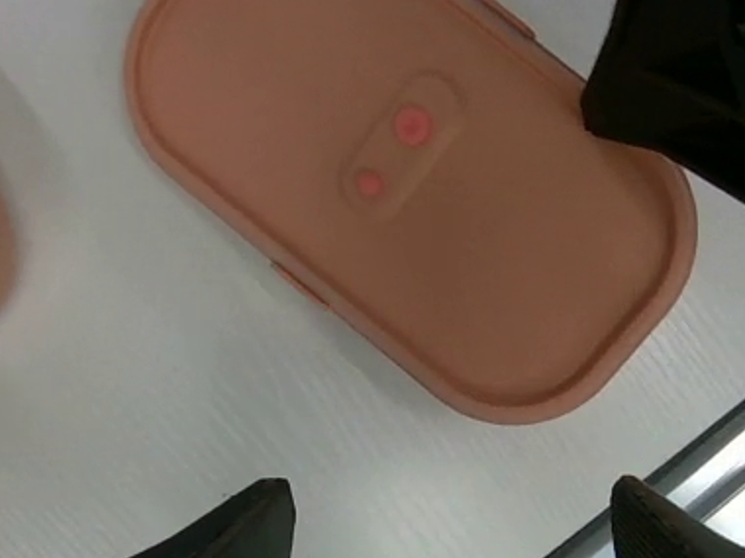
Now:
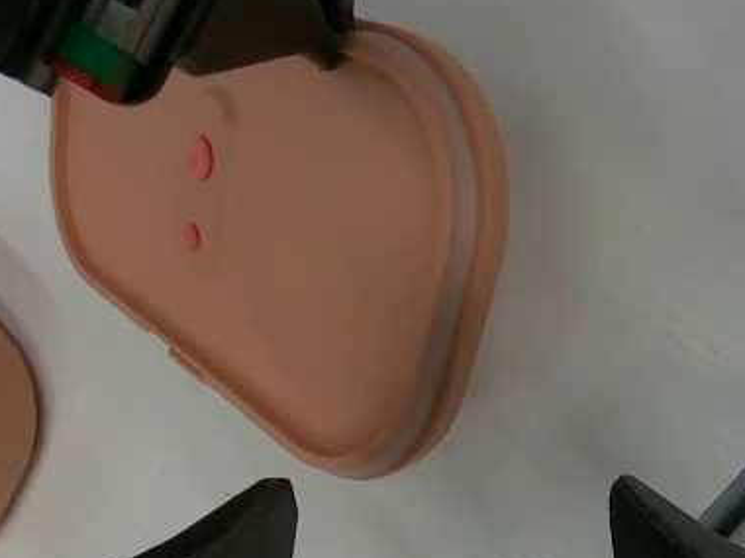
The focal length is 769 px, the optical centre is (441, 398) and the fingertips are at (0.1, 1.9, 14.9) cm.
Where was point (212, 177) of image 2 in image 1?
[423, 147]
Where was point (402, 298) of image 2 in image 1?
[601, 313]
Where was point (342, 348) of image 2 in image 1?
[522, 326]
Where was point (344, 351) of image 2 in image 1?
[522, 328]
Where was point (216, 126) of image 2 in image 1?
[446, 110]
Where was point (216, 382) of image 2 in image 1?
[349, 310]
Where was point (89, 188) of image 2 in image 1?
[193, 69]
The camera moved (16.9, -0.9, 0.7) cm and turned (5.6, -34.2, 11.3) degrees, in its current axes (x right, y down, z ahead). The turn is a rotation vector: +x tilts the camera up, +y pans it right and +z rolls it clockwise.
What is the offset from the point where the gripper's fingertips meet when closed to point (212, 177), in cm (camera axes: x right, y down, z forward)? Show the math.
Same point in image 1: (423, 147)
Lens distortion: small
Without the rotation = (423, 147) rotated by (-5.6, 34.2, -11.3) degrees = (873, 155)
Disparity in x = 873 − 212 = 661 px
Pixels from centre = 873 − 441 = 432 px
Depth = (focal length × move right − pixels from centre × move ahead) / disparity = (769 × 16.9 − 432 × 0.7) / 661 = (12996.1 − 302.4) / 661 = 12693.7 / 661 = 19.2 cm
Right of the camera = (x − centre x) × depth / focal length = (212 − 441) × 19.2 / 769 = -5.7 cm
Down from the camera = (y − centre y) × depth / focal length = (177 − 398) × 19.2 / 769 = -5.5 cm
Offset = (right, down, depth) − fingertips = (-5.7, -5.5, 19.2) − (0.1, 1.9, 14.9) = (-5.8, -7.4, 4.3) cm
Between the fingers? no
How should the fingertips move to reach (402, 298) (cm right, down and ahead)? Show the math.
Same point in image 1: (601, 313)
Lens distortion: small
Without the rotation = (601, 313) rotated by (-5.6, 34.2, -11.3) degrees = (1202, 273)
Disparity in x = 1202 − 402 = 800 px
Pixels from centre = 1202 − 441 = 761 px
Depth = (focal length × move right − pixels from centre × move ahead) / disparity = (769 × 16.9 − 761 × 0.7) / 800 = (12996.1 − 532.7) / 800 = 12463.4 / 800 = 15.6 cm
Right of the camera = (x − centre x) × depth / focal length = (402 − 441) × 15.6 / 769 = -0.8 cm
Down from the camera = (y − centre y) × depth / focal length = (298 − 398) × 15.6 / 769 = -2.0 cm
Offset = (right, down, depth) − fingertips = (-0.8, -2.0, 15.6) − (0.1, 1.9, 14.9) = (-0.9, -3.9, 0.7) cm
Between the fingers? no
